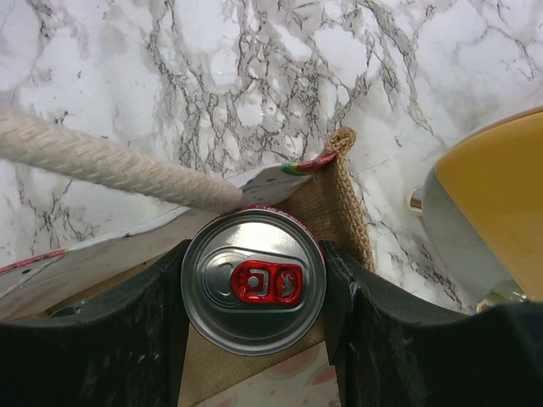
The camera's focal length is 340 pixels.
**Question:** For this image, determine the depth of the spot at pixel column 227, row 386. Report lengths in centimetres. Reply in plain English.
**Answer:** By my estimate, the spot at pixel column 227, row 386 is 25.2 cm from the camera.

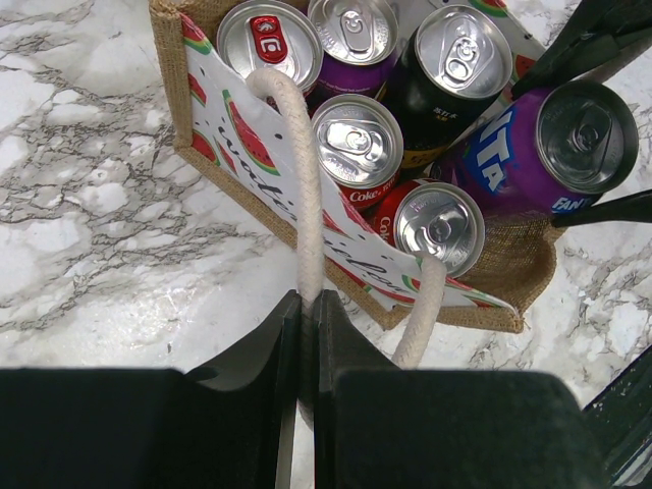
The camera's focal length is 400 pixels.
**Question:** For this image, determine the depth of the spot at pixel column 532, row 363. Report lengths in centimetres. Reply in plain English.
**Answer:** By my estimate, the spot at pixel column 532, row 363 is 35.6 cm from the camera.

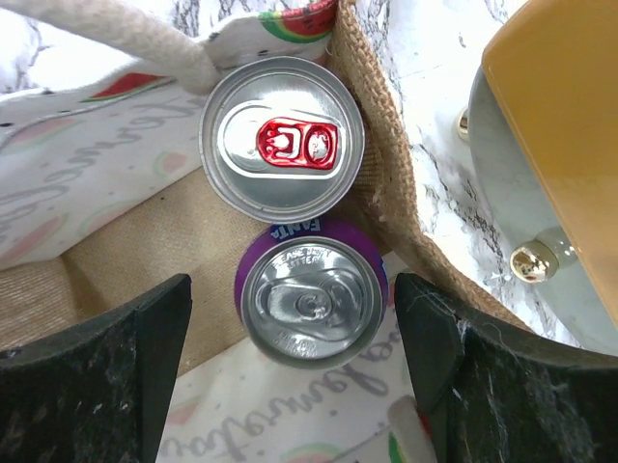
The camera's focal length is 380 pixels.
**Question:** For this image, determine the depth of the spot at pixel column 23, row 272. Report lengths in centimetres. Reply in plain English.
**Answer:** By my estimate, the spot at pixel column 23, row 272 is 20.7 cm from the camera.

